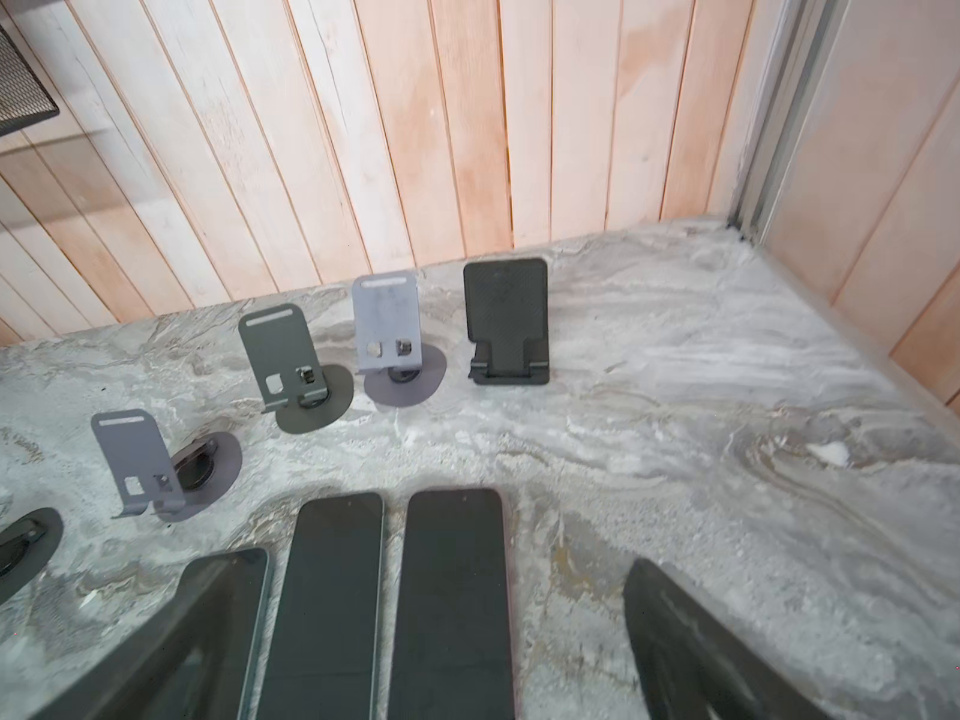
<question>In the wrist-mounted camera's picture, how far above or below the tool's aim does the phone at pixel <453, 631> appear in mm?</question>
<answer>164mm down</answer>
<question>How far must the end effector move forward until its tips are level with the phone at pixel <453, 631> in mm?</question>
<answer>88mm</answer>
<question>Is the phone at pixel <453, 631> sitting left or right of the fingertips?</question>
<answer>right</answer>
